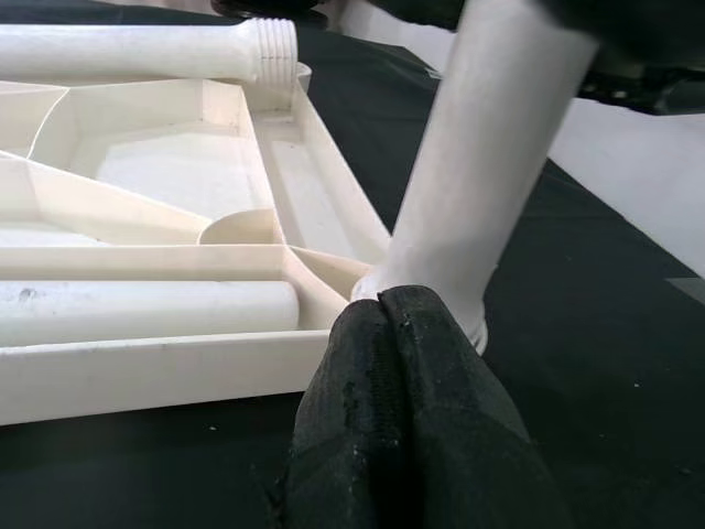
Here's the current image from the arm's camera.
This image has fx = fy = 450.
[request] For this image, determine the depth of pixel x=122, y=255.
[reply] 16.4 cm.
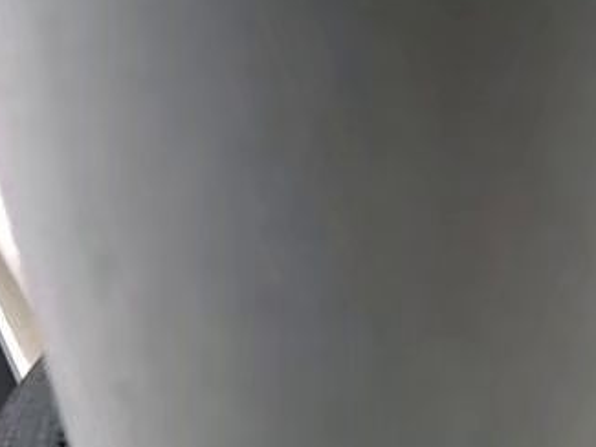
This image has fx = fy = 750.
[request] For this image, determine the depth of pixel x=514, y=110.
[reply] 4.2 cm.
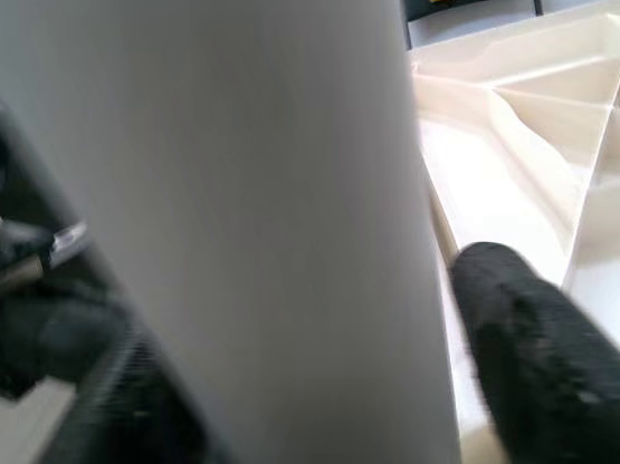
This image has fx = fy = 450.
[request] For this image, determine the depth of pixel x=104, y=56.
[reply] 4.3 cm.
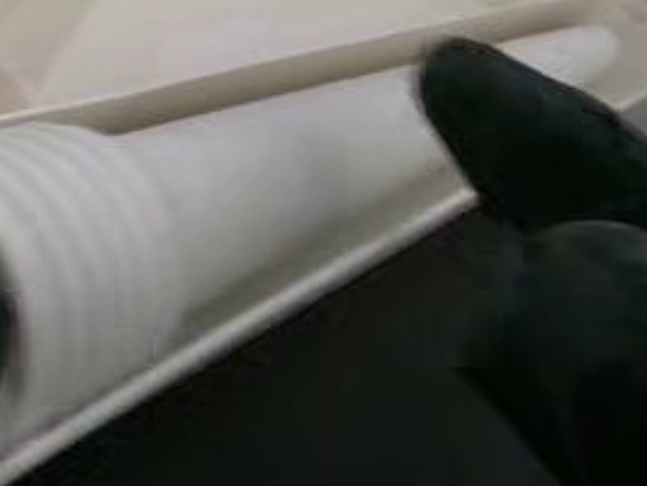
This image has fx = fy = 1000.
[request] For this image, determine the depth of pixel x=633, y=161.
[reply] 19.2 cm.
